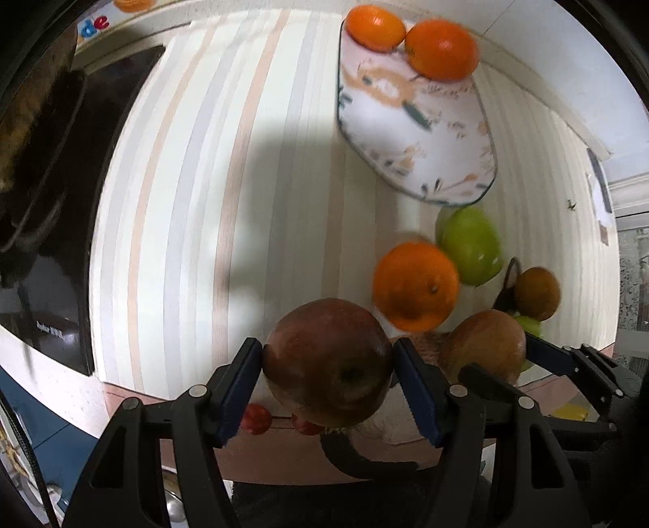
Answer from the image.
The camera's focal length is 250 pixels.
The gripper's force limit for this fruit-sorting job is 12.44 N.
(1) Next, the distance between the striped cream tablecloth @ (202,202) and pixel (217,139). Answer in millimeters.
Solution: That's roughly 59 millimetres.
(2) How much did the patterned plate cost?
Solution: Can't tell from the photo.
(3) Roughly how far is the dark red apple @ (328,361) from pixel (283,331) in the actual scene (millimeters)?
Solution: Approximately 25 millimetres.
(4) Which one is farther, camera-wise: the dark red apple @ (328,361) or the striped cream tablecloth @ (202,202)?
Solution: The striped cream tablecloth is deeper.
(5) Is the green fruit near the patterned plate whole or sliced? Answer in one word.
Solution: Whole
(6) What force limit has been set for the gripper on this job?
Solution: The gripper's force limit is 12.44 N.
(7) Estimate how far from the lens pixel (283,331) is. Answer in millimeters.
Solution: Estimated at 109 millimetres.
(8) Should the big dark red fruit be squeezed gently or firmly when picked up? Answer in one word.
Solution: Gently
